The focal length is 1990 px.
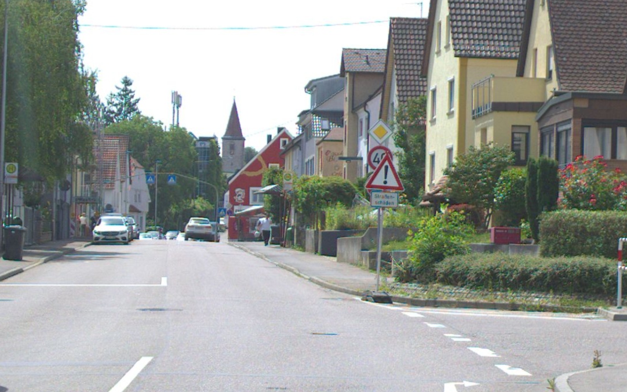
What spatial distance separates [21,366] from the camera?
22094 mm

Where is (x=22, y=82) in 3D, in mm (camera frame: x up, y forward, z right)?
(4007, 71015, -10338)

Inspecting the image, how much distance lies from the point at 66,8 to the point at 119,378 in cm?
5460

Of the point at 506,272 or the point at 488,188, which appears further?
the point at 488,188

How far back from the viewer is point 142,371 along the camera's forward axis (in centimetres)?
2119

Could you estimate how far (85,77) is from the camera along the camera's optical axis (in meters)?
74.7

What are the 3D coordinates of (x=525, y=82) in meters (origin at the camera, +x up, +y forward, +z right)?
(3.85, 67.68, 7.23)

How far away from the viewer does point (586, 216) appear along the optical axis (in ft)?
145

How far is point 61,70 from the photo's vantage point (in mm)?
71544

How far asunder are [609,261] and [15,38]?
109ft

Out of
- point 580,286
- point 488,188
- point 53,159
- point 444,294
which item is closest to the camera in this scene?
point 580,286

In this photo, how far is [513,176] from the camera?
65.9 m

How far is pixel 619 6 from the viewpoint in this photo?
219 feet

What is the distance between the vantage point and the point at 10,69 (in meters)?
70.1

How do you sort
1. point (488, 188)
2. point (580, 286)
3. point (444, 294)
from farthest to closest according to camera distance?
point (488, 188) > point (444, 294) > point (580, 286)

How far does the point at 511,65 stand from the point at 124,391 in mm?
62046

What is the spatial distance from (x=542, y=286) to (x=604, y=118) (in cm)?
1747

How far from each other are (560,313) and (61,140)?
126 ft

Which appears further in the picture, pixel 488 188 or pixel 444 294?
pixel 488 188

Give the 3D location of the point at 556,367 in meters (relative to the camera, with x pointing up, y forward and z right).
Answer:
(-1.99, 23.08, 2.84)

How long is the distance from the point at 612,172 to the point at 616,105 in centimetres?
957

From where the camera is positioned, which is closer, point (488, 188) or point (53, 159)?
point (488, 188)

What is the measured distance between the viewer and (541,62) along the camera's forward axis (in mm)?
71040
